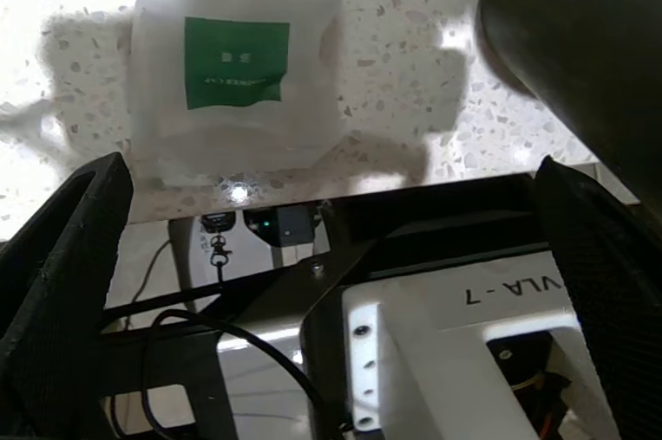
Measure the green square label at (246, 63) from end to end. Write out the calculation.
Real size: about 2.9 cm
Opposite edges: (185, 63), (286, 63)
Size in pixels = 286 - 185 = 101 px
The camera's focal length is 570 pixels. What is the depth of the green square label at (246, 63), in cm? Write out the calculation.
Depth = focal length * real size / size in pixels = 570 * 2.9 / 101 = 16.4 cm
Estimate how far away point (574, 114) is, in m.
0.14
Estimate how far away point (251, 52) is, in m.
0.16
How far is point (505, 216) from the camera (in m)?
0.42
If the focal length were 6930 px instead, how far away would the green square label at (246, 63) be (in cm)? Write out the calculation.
Depth = focal length * real size / size in pixels = 6930 * 2.9 / 101 = 199.0 cm
